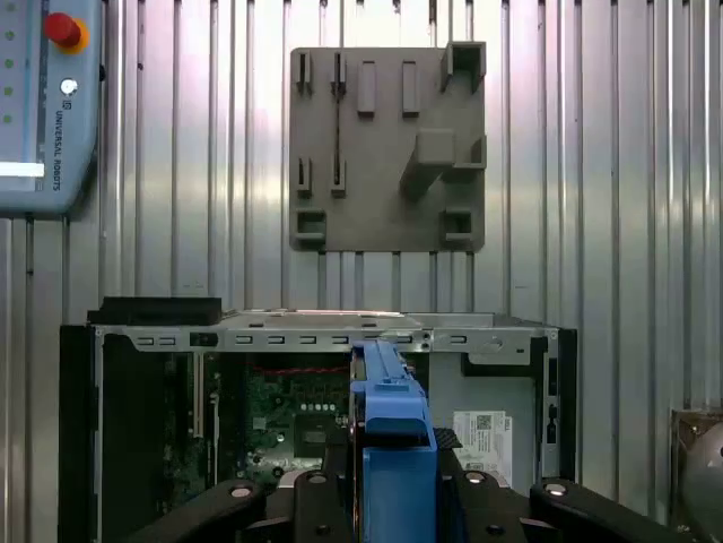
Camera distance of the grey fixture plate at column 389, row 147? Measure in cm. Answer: The distance from the camera to the grey fixture plate at column 389, row 147 comes out to 48cm.
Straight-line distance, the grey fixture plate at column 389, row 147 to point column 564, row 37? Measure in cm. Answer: In the real scene, the grey fixture plate at column 389, row 147 and point column 564, row 37 are separated by 23cm, point to point.
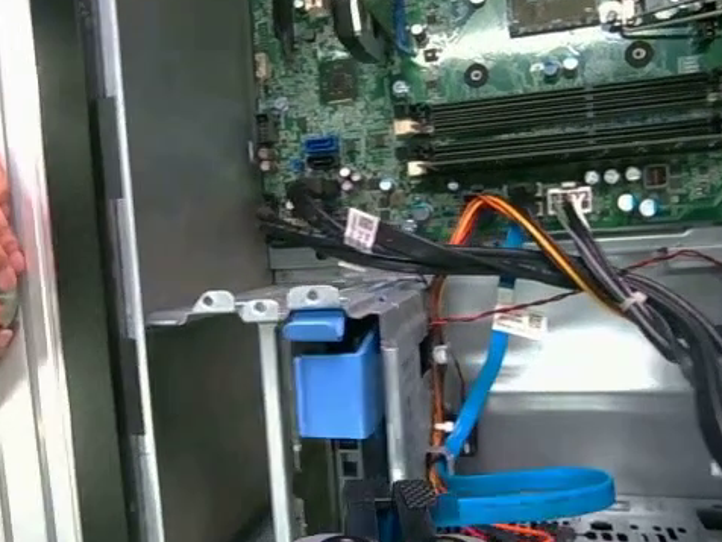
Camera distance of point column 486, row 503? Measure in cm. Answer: The distance from the camera to point column 486, row 503 comes out to 16cm.
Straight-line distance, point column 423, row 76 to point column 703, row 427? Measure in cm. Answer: In the real scene, point column 423, row 76 and point column 703, row 427 are separated by 20cm, point to point.
